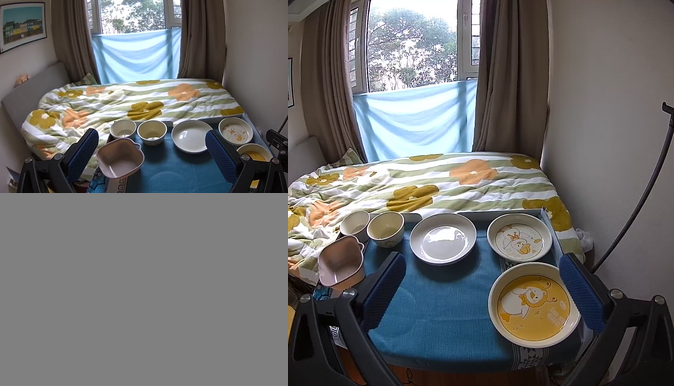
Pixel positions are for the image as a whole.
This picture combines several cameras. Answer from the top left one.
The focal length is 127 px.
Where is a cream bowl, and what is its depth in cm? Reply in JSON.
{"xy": [152, 132], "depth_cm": 51.7}
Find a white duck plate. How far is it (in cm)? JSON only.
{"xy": [236, 133], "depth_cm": 46.0}
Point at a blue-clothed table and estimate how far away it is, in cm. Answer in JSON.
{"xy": [173, 190], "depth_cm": 30.0}
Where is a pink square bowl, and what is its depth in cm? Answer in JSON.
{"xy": [119, 160], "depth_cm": 41.1}
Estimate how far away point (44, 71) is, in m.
1.055
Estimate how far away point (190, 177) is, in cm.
33.2
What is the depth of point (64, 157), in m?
0.065
